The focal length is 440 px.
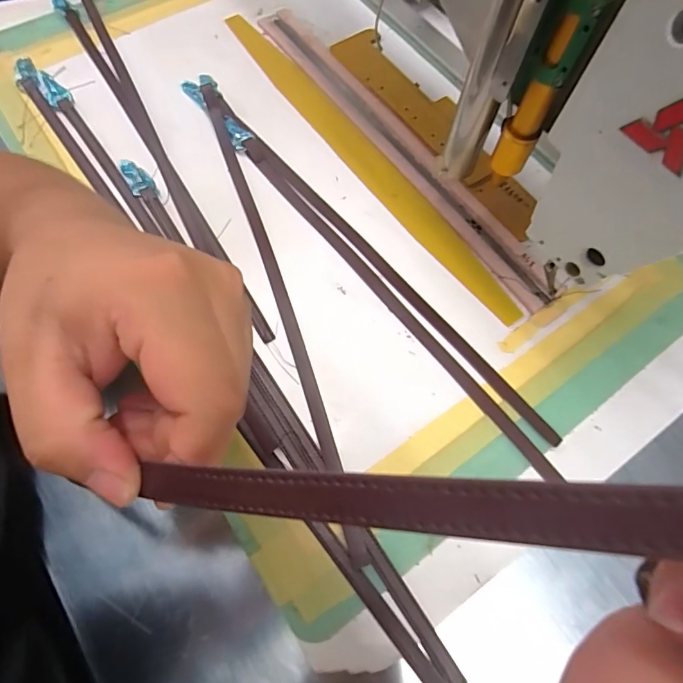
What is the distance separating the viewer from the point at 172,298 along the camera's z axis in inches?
5.41

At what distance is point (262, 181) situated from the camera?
445 millimetres

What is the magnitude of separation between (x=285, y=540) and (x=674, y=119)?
0.34 meters

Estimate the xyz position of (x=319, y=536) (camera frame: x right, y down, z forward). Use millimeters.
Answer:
(-16, 143, 323)

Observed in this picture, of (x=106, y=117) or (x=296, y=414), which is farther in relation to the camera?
(x=106, y=117)

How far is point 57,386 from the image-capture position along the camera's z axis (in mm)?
141

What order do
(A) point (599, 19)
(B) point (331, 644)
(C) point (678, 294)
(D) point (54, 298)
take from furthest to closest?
(C) point (678, 294), (B) point (331, 644), (A) point (599, 19), (D) point (54, 298)

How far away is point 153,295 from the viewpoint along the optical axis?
0.14m

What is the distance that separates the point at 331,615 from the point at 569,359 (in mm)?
282

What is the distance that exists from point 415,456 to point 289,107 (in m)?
0.39

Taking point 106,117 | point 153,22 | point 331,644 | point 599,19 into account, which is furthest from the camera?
point 153,22

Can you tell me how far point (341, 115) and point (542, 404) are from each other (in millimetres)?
361

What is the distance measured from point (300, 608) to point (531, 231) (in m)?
0.32

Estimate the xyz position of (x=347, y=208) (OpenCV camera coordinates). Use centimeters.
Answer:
(0.6, -13.3, 44.1)

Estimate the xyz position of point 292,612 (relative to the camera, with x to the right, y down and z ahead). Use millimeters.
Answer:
(-34, 190, 309)

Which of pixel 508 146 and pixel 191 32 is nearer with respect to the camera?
pixel 508 146

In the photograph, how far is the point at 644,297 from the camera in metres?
0.41

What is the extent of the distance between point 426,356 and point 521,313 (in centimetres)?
9.9

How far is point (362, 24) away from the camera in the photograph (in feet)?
1.73

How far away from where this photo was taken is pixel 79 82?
1.607 feet

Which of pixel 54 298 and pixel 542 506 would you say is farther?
pixel 54 298

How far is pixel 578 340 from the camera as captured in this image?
393 millimetres

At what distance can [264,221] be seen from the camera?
43.8cm
